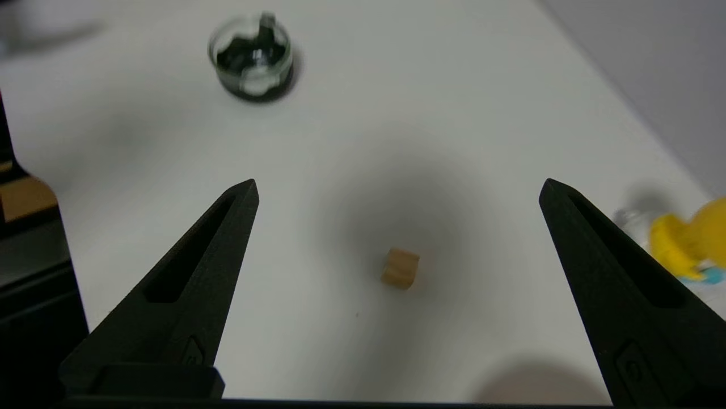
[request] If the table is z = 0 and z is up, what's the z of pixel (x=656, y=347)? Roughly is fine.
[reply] 0.25 m
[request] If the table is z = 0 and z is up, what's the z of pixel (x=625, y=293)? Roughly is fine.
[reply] 0.25 m
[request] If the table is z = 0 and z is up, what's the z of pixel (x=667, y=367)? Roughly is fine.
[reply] 0.26 m
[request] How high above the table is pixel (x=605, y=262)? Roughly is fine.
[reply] 0.25 m
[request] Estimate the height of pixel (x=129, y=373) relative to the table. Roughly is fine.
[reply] 0.26 m
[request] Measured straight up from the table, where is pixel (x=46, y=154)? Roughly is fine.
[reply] 0.00 m
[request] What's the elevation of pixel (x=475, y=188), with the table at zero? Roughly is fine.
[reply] 0.00 m
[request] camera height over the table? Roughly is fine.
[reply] 0.32 m
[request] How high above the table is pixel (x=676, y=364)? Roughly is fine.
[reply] 0.26 m
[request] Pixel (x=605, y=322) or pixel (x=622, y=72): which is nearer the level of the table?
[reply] pixel (x=622, y=72)
